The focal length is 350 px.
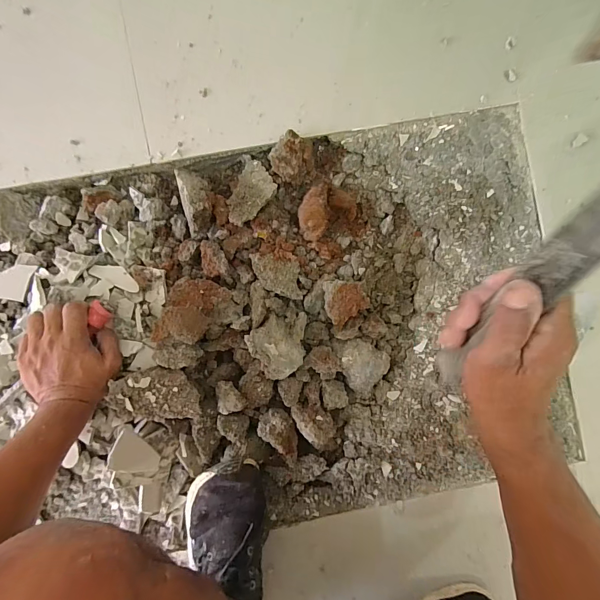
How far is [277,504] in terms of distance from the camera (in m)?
0.560

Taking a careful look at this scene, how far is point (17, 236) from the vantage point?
545 millimetres

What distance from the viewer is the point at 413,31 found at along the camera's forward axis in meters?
0.555

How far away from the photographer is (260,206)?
1.774 feet

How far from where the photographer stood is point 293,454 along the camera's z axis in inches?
21.28

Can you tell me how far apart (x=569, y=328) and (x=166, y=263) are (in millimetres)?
509

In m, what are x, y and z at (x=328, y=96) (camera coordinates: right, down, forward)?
(0.045, -0.321, 0.547)

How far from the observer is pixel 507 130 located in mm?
568

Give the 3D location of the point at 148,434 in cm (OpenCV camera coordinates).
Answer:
(-22.2, 19.8, 51.1)

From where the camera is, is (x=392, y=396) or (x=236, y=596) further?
(x=392, y=396)

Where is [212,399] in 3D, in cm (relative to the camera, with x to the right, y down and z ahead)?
(-13.6, 15.4, 53.8)

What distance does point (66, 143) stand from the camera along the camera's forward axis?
52.6 cm

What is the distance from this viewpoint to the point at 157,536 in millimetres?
550

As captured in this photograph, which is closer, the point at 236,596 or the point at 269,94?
the point at 236,596

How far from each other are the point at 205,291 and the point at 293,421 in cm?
24.4

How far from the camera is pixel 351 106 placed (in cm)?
55.0

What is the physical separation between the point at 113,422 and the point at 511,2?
89.5 cm

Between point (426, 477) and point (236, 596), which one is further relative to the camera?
point (426, 477)

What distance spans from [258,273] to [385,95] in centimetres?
35.2

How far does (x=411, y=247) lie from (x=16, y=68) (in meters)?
0.679

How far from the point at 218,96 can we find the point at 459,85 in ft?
1.268
